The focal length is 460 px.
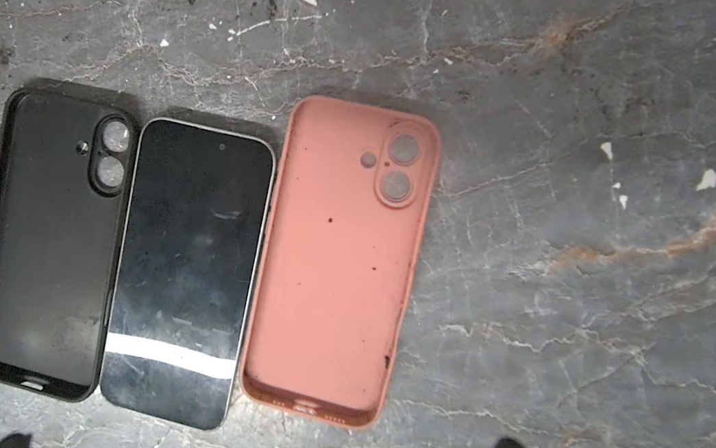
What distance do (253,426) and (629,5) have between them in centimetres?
27.1

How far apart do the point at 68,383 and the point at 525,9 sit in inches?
11.82

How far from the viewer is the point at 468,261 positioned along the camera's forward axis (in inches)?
9.90

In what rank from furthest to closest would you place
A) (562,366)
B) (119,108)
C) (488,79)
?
1. (562,366)
2. (488,79)
3. (119,108)

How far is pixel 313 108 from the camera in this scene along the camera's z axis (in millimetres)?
231

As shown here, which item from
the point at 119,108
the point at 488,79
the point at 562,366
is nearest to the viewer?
the point at 119,108

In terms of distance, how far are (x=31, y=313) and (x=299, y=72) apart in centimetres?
19.0

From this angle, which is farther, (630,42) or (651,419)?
(651,419)

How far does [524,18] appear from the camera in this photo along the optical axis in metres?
0.239

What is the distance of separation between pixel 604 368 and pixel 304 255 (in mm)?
160

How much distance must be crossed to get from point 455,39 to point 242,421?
215 mm

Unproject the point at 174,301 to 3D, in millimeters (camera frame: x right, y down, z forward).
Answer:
(-100, 39, 235)

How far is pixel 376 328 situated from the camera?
0.815 feet

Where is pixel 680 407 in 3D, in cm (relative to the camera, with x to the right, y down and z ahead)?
(15.5, 8.4, 27.3)

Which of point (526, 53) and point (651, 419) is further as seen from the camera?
point (651, 419)

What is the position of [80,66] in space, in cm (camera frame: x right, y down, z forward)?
(-14.6, -7.7, 21.4)

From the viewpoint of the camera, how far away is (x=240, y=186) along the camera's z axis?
0.759 feet

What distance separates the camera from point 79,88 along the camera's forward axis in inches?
8.50

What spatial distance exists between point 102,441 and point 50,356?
0.053 m

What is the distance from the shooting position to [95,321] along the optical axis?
0.232 meters

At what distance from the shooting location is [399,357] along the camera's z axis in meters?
0.254

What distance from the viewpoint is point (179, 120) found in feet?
0.713

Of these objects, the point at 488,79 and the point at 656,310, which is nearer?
the point at 488,79
